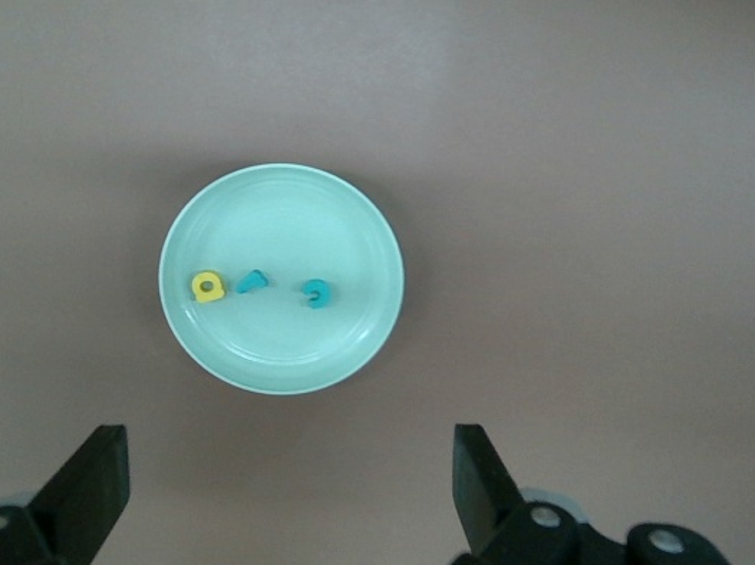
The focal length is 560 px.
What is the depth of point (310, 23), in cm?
43.6
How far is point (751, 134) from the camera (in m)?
0.470
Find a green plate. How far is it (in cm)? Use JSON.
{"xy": [292, 221], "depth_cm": 46.2}
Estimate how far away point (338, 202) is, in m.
0.456
